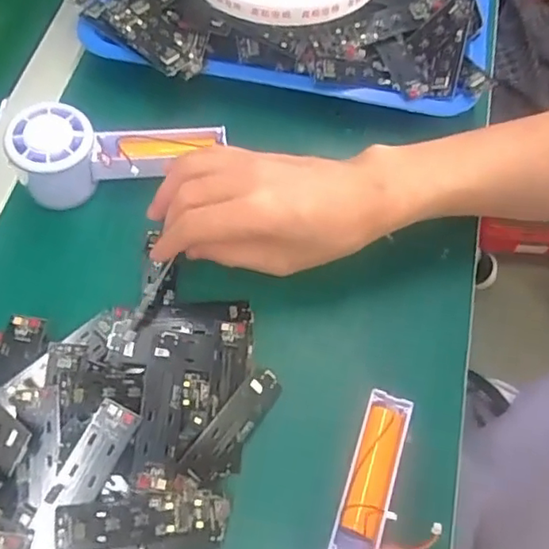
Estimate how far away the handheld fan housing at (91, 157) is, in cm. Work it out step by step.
Opposite edges: (21, 113), (225, 143)
True size ~ 15.0 cm
Size in pixels = sqrt((225 - 21)**2 + (143 - 113)**2) = 206 px
Focal length ~ 590 px
Depth = focal length * true size / size in pixels = 590 * 15.0 / 206 = 43.0 cm
